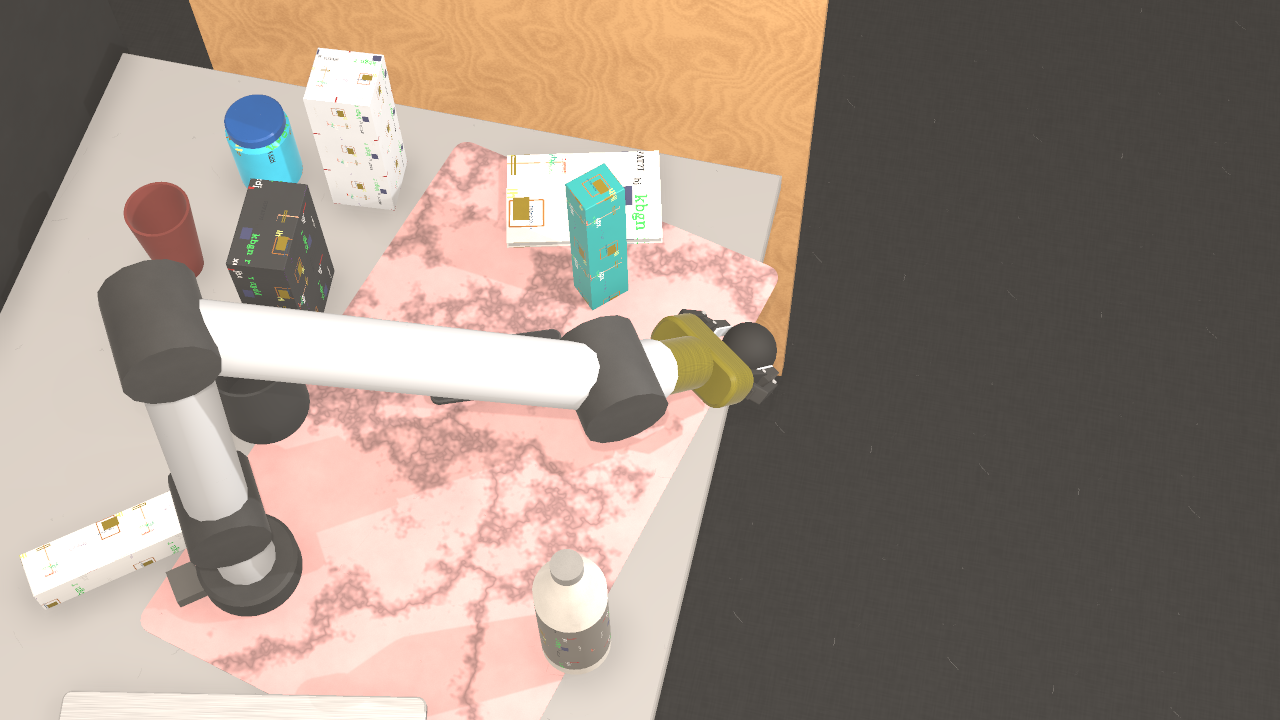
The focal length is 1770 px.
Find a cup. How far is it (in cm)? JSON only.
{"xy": [164, 224], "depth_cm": 191.8}
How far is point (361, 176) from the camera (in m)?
1.93
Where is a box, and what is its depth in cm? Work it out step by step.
Pixel: (103, 551)
Endpoints: (93, 524), (116, 578)
Size in the image = sqrt((116 - 93)^2 + (578 - 524)^2) = 59 px
Real size: about 5.8 cm
Distance = focal length * real size / size in the image = 1770 * 5.8 / 59 = 174.0 cm
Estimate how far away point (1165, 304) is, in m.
2.85
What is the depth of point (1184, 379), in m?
2.79
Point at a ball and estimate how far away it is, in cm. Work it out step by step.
Pixel: (752, 344)
Endpoints: (735, 325), (773, 363)
Size in the image = sqrt((773 - 735)^2 + (363 - 325)^2) = 54 px
Real size: about 5.3 cm
Distance = focal length * real size / size in the image = 1770 * 5.3 / 54 = 173.7 cm
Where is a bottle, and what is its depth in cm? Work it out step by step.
Pixel: (572, 612)
Endpoints: (536, 615), (608, 607)
Size in the image = sqrt((608 - 536)^2 + (615 - 607)^2) = 72 px
Real size: about 6.5 cm
Distance = focal length * real size / size in the image = 1770 * 6.5 / 72 = 159.8 cm
